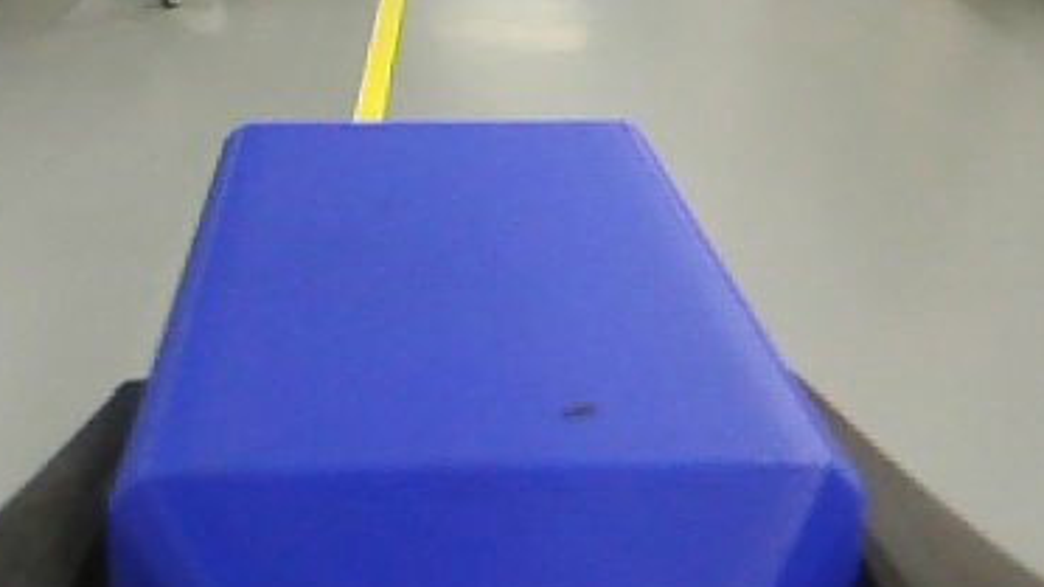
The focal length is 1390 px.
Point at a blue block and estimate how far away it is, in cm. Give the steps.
Position in the image: (486, 512)
Edges: (116, 487), (857, 487)
Size in the image = 857 - 116 = 741 px
Real size: about 4.7 cm
Distance = focal length * real size / size in the image = 1390 * 4.7 / 741 = 8.8 cm
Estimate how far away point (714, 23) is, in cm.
321.6
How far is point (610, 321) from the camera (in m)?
0.107
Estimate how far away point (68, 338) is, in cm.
190.5
